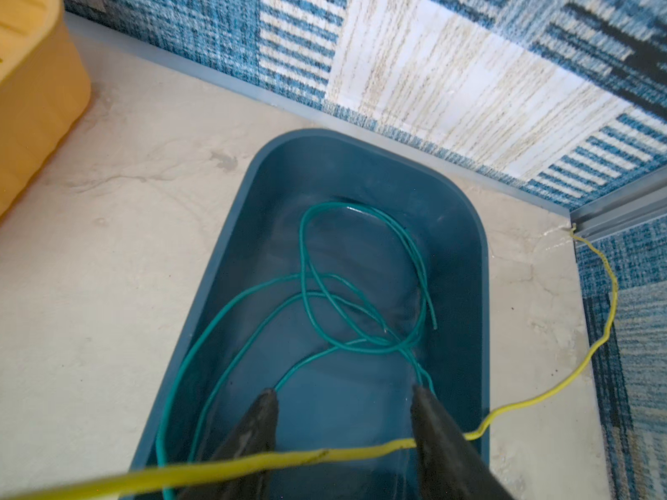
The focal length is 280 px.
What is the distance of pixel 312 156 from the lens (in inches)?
7.79

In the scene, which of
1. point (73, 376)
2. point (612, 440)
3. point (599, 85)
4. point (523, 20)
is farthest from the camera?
point (612, 440)

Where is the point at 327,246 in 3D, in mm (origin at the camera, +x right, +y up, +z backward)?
(-5, 3, -230)

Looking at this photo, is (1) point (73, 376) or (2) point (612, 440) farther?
(2) point (612, 440)

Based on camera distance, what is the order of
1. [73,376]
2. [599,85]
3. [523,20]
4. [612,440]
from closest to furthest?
[73,376] < [523,20] < [599,85] < [612,440]

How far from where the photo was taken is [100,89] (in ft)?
0.761

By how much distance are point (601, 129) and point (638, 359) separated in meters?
0.221

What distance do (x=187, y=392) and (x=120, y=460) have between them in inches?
2.90

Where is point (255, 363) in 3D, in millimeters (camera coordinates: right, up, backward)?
(-52, -71, -193)

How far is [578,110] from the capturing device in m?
0.246

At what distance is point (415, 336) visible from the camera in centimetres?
20.9

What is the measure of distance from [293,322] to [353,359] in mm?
51

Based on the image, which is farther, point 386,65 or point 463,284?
point 386,65

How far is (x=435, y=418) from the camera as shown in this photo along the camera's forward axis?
7.7 cm

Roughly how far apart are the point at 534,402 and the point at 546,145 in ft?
0.768

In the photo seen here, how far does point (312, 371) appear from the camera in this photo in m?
0.200

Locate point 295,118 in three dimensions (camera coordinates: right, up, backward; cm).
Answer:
(-3.6, 11.8, -27.1)

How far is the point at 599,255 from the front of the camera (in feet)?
1.107

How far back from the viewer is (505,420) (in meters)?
0.224

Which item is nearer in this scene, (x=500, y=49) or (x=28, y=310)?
(x=28, y=310)

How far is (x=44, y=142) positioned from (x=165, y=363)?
0.517ft

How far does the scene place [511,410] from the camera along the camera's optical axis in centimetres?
22.8

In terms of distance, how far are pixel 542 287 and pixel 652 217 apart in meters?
0.150
